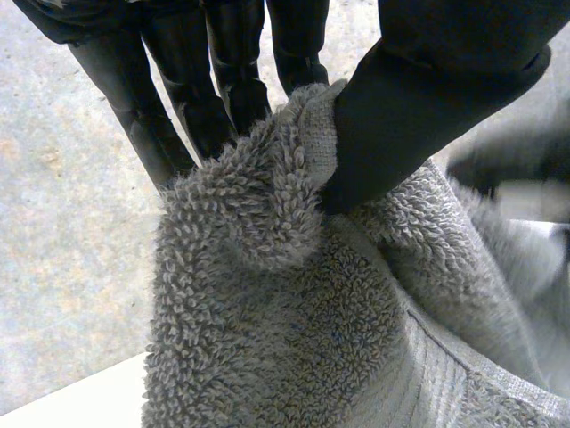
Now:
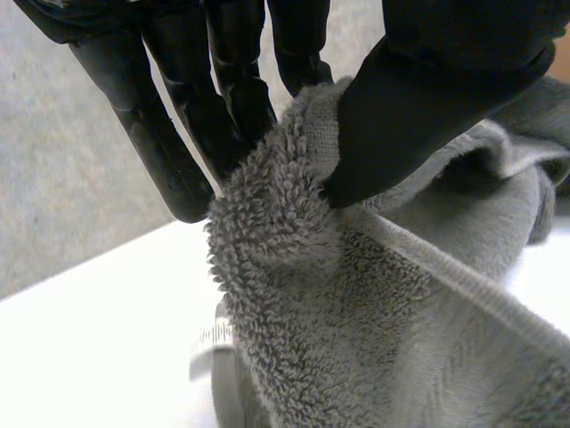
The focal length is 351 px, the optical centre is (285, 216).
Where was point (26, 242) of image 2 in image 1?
[123, 323]
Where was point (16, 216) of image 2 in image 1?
[118, 300]
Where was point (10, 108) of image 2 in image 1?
[126, 213]
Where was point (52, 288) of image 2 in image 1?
[140, 367]
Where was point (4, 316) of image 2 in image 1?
[101, 392]
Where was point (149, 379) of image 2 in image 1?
out of view
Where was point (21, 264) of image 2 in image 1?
[117, 342]
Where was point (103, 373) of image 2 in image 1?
out of view
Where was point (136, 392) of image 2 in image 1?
out of view
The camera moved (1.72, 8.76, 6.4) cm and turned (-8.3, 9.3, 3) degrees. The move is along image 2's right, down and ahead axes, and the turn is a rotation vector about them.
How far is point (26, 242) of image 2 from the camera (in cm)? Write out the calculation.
In image 1: (123, 323)
Lens distortion: small
Corrected for the turn = (123, 323) rotated by (8.3, -9.3, -3) degrees = (60, 287)
Shift in y = 287 − 242 = 45 px
Pixels from centre = 287 − 216 = 71 px
Depth = (focal length × move down − pixels from centre × move ahead) ÷ shift = (351 × 8.76 − 71 × 6.4) ÷ 45 = (3074.76 − 454.4) ÷ 45 = 2620.36 ÷ 45 = 58.2 cm
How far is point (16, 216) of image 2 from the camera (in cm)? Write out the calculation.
In image 1: (118, 300)
Lens distortion: small
Corrected for the turn = (118, 300) rotated by (8.3, -9.3, -3) degrees = (51, 264)
Shift in y = 264 − 216 = 48 px
Pixels from centre = 264 − 216 = 48 px
Depth = (focal length × move down − pixels from centre × move ahead) ÷ shift = (351 × 8.76 − 48 × 6.4) ÷ 48 = (3074.76 − 307.2) ÷ 48 = 2767.56 ÷ 48 = 57.7 cm
